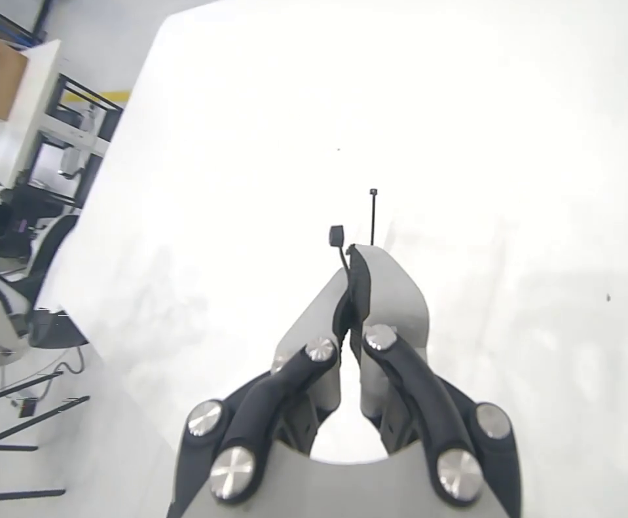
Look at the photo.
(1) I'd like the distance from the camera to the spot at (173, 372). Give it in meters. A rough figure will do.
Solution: 0.37 meters.
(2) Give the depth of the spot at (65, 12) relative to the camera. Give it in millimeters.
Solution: 3498 millimeters.
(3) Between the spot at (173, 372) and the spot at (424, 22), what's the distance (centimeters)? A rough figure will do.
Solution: 45 centimeters.
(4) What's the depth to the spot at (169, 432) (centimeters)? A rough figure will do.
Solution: 35 centimeters.
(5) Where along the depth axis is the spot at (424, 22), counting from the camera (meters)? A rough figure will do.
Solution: 0.26 meters.
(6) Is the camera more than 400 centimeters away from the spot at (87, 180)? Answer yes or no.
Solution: No.
